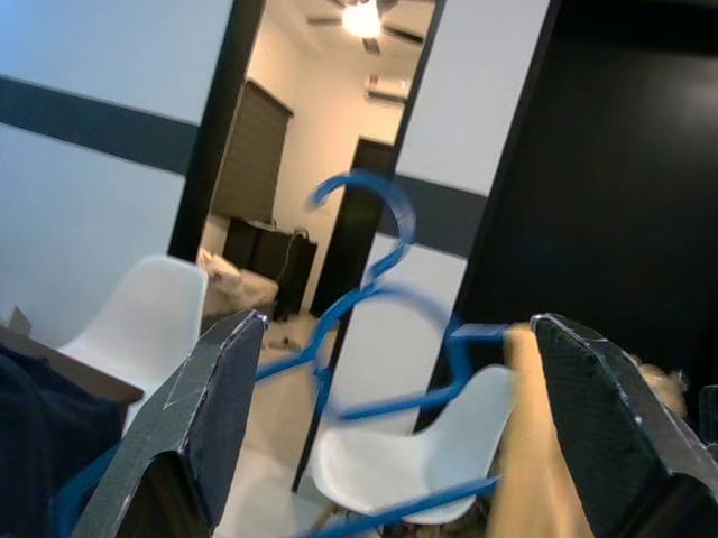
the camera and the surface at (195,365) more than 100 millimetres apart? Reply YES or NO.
NO
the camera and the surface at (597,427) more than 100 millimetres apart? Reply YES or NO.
NO
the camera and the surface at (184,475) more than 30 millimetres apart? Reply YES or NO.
YES
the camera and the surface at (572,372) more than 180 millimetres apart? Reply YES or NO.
NO
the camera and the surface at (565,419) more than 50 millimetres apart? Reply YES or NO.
YES
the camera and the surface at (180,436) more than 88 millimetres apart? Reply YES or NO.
NO
